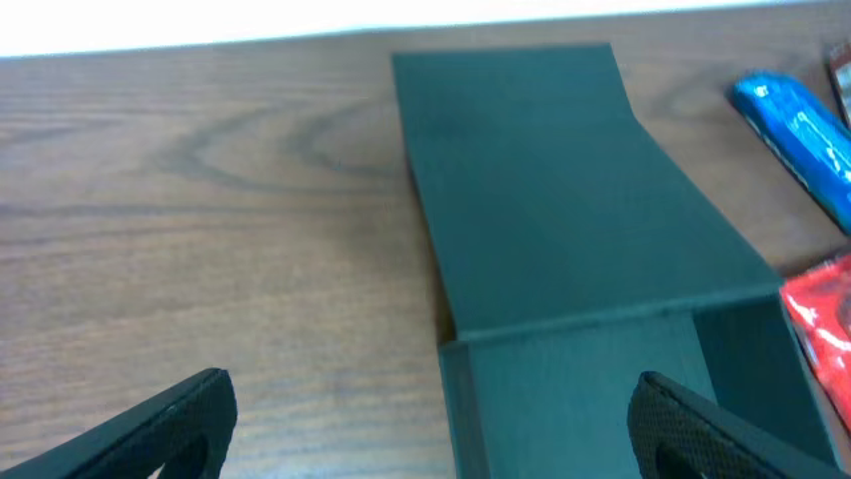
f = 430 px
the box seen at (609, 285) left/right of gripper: right
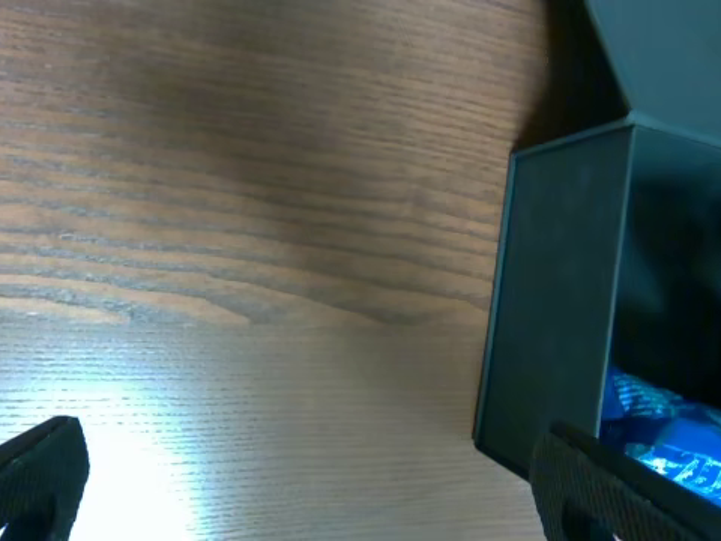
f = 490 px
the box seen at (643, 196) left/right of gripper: right
